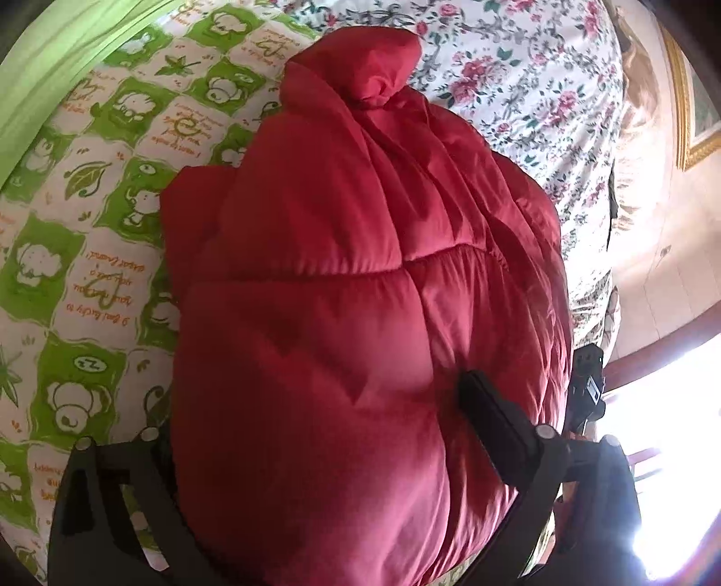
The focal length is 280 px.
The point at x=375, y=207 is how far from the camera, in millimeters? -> Approximately 80mm.
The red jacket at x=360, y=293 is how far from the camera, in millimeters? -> Approximately 73mm.
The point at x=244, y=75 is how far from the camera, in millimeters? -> Approximately 131mm.
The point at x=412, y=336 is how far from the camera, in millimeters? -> Approximately 80mm.
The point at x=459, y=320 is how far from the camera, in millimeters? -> Approximately 98mm.
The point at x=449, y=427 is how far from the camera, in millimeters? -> Approximately 88mm.
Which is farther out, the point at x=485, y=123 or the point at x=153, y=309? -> The point at x=485, y=123.
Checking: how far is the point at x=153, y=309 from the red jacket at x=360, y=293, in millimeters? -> Approximately 92mm.
